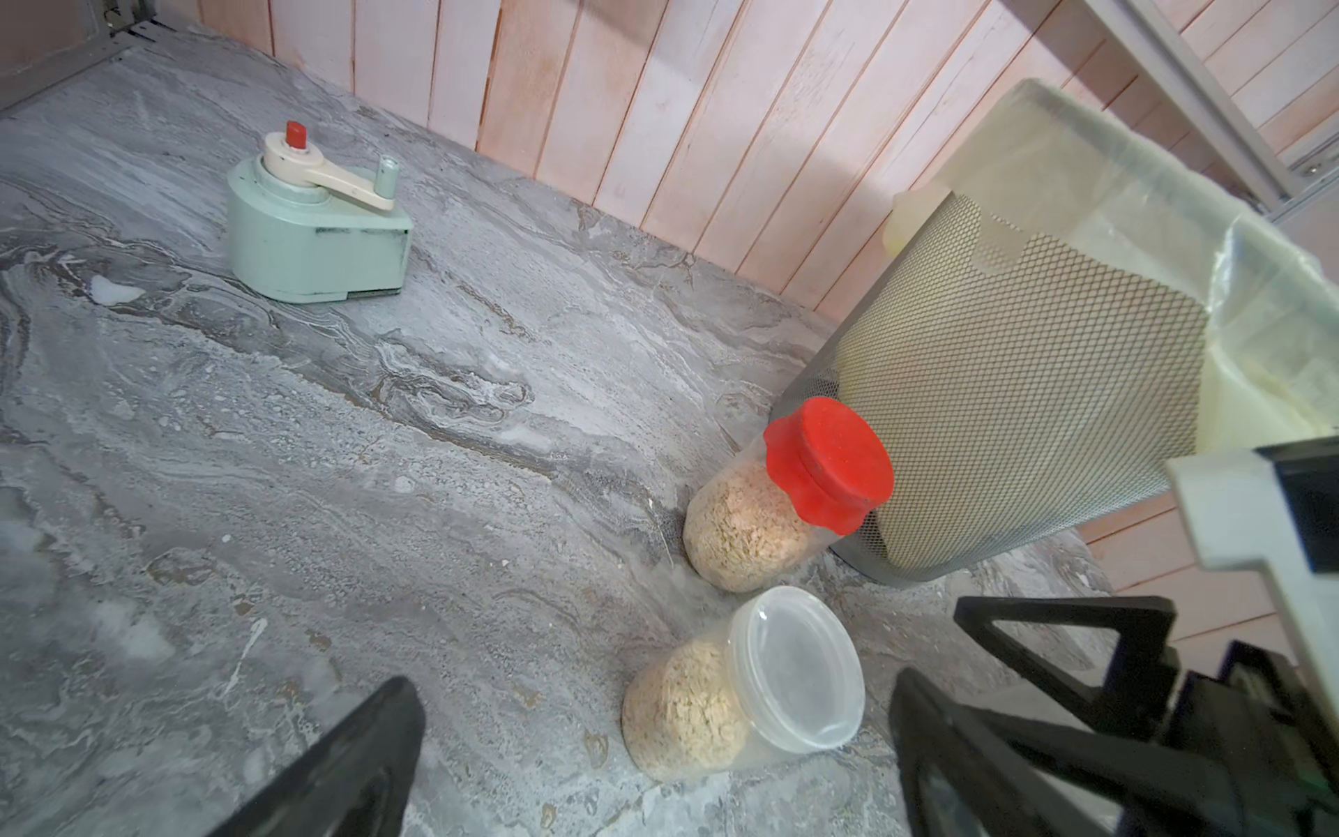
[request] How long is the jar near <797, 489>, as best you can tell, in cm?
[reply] 13.4 centimetres
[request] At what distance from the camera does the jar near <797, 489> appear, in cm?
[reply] 24.1 centimetres
